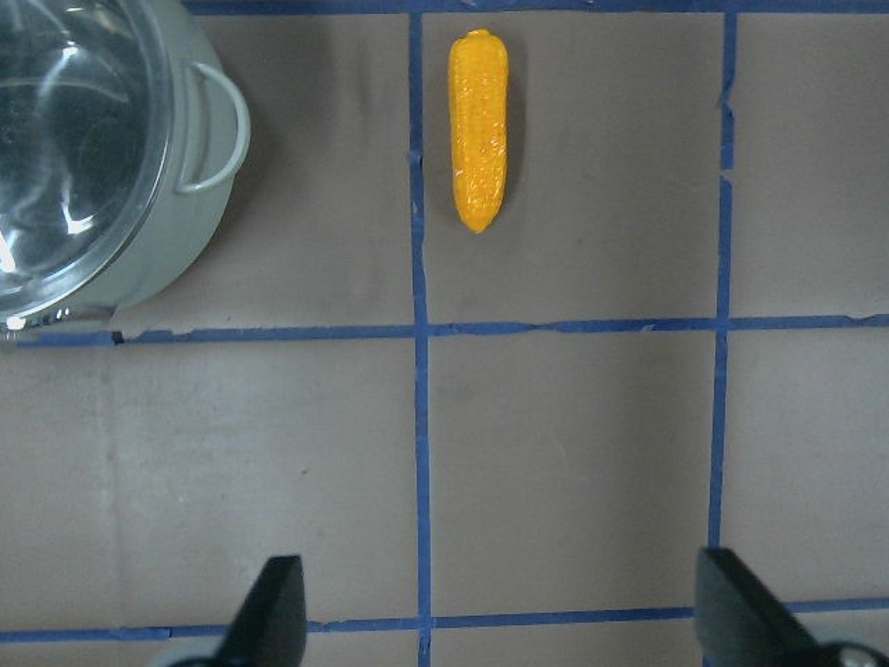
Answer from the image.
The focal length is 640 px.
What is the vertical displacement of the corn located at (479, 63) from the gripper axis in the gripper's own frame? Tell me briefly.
21.7 centimeters up in the wrist view.

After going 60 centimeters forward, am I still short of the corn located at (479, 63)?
nope

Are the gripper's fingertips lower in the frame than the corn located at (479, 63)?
Yep.

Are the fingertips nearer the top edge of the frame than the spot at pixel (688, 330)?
Nope.

